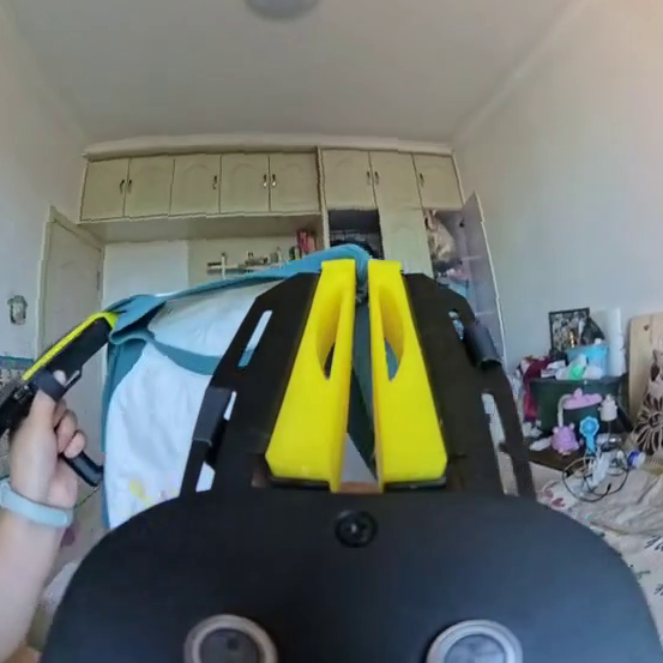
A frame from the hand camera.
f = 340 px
<question>In this picture, how far from the camera is point <643, 301>?</question>
<answer>1.30 m.</answer>
<question>Point <542, 168> further away than point <190, 154>? Answer yes or no.</question>
<answer>No.</answer>
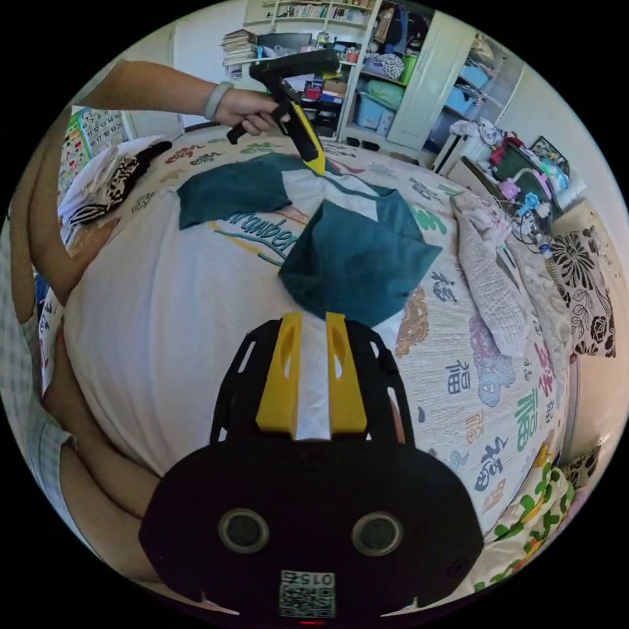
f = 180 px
<question>In this picture, how far from the camera is point <430, 327>?</question>
<answer>0.25 m.</answer>
<question>Point <215, 223> further away than point <420, 393>? Answer yes or no.</question>
<answer>Yes.</answer>
